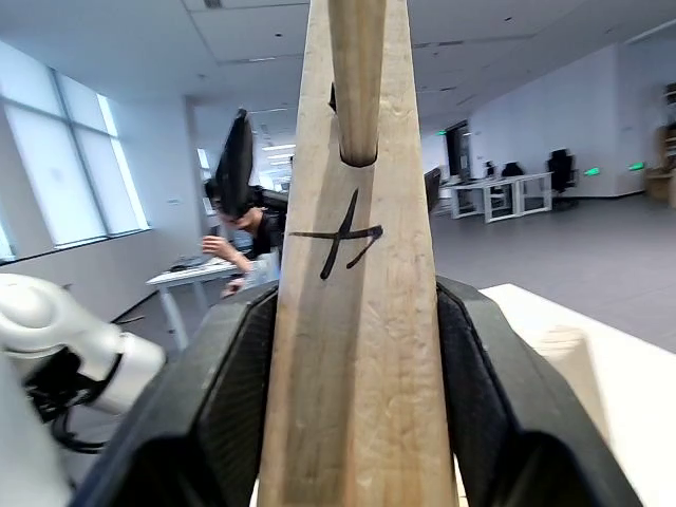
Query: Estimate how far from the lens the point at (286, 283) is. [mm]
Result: 81
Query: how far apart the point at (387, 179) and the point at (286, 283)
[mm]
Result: 41
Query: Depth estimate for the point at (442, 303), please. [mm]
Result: 78
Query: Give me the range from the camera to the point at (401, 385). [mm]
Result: 73
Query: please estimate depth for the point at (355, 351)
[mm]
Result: 76
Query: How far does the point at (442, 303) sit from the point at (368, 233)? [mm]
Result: 26
